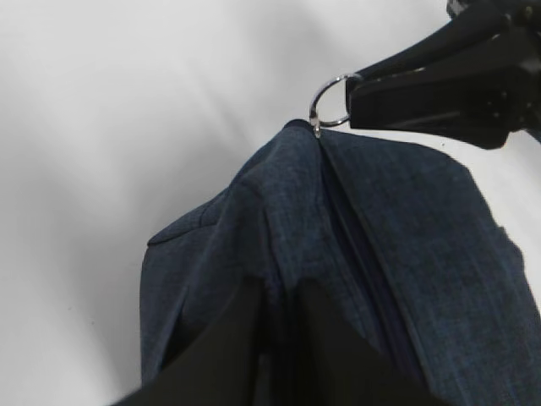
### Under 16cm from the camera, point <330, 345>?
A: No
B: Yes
B

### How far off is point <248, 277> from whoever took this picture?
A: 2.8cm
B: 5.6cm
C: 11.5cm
C

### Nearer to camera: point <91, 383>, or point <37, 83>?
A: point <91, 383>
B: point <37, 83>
A

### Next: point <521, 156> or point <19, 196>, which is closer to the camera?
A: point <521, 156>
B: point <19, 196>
B

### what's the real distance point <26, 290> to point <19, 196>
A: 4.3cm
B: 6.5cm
B

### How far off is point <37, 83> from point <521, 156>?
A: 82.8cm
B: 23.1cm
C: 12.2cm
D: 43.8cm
D

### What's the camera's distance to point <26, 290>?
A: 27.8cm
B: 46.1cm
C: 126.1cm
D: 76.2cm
A

